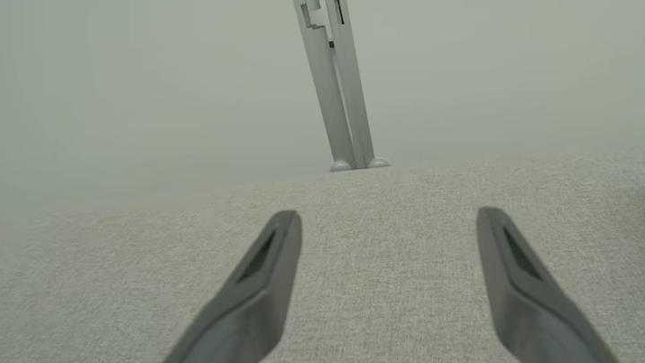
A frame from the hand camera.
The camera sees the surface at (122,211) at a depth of 19.3 in.
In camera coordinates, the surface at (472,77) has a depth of 26.2 in.
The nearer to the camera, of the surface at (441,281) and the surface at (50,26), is the surface at (441,281).
